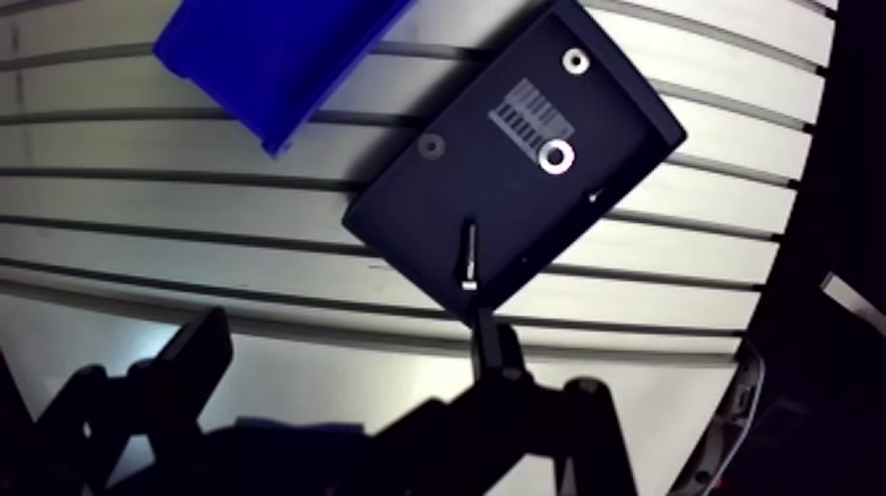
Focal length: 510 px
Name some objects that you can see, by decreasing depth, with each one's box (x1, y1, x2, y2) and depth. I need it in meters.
small metal screw: [461, 222, 479, 292], 0.359 m
small metal screw: [418, 133, 446, 160], 0.334 m
metal washer: [538, 139, 576, 175], 0.328 m
black plastic tray: [344, 0, 686, 323], 0.324 m
blue plastic bin: [154, 0, 413, 156], 0.312 m

